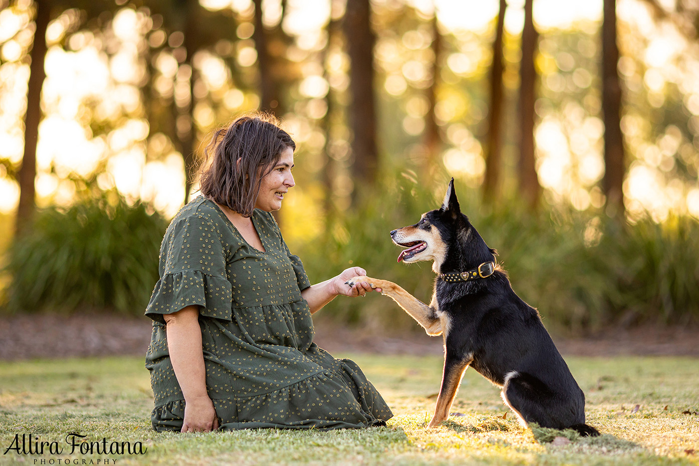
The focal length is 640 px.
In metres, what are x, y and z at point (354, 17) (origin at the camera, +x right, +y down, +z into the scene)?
(0.10, -4.41, 13.09)

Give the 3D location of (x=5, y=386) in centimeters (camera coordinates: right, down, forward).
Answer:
(-297, 133, 555)

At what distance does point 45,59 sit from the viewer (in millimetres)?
13367

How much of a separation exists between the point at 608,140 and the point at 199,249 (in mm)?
11196

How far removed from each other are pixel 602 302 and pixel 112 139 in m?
15.3

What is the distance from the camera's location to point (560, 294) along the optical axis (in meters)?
9.43

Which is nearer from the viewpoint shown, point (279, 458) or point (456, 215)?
point (279, 458)

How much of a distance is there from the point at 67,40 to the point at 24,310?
25.5ft

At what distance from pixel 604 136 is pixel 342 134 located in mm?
23089

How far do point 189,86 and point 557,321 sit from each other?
47.2 ft

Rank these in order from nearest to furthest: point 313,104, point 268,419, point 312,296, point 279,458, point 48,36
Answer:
point 279,458
point 268,419
point 312,296
point 48,36
point 313,104

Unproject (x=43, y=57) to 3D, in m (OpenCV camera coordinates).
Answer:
(-6.32, -3.62, 13.23)

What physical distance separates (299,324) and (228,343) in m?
0.46

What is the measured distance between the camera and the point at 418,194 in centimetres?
986

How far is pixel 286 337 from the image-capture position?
329 cm

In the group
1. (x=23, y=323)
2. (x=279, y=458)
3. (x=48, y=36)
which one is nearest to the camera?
(x=279, y=458)

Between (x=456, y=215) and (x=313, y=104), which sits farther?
(x=313, y=104)

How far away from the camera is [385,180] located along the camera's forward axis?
10477 millimetres

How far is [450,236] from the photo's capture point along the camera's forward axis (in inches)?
164

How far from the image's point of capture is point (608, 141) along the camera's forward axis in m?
12.5

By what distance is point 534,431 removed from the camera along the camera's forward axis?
2982mm

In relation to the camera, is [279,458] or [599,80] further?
[599,80]

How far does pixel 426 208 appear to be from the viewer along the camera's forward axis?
9695 mm
